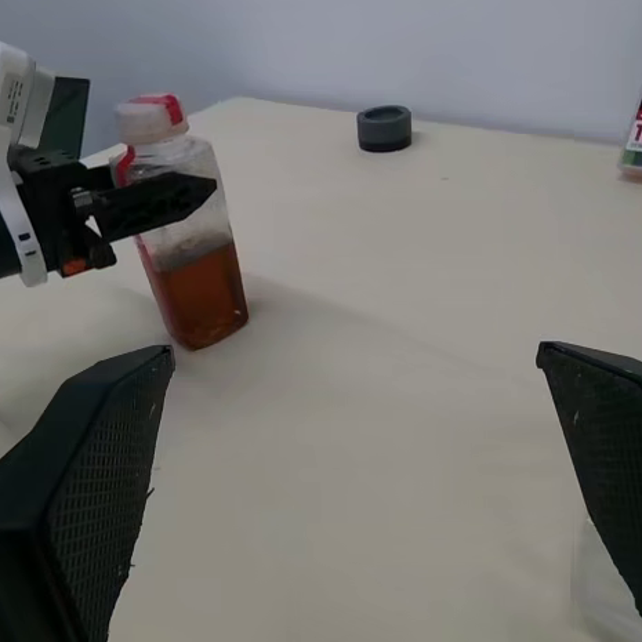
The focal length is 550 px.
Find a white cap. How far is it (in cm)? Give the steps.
Position in the image: (148, 118)
Edges: (118, 127), (182, 109)
Size in the image = sqrt((182 - 118)^2 + (127 - 109)^2) = 66 px
Actual size: about 3.6 cm
Depth = focal length * actual size / size in the image = 550 * 3.6 / 66 = 30.0 cm
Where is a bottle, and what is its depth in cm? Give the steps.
Position in the image: (188, 256)
Edges: (142, 97), (220, 340)
Size in the image = sqrt((220 - 142)^2 + (340 - 97)^2) = 255 px
Actual size: about 16.4 cm
Depth = focal length * actual size / size in the image = 550 * 16.4 / 255 = 35.4 cm
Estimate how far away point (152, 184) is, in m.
0.30
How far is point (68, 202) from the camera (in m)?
0.28
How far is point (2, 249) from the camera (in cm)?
26.0
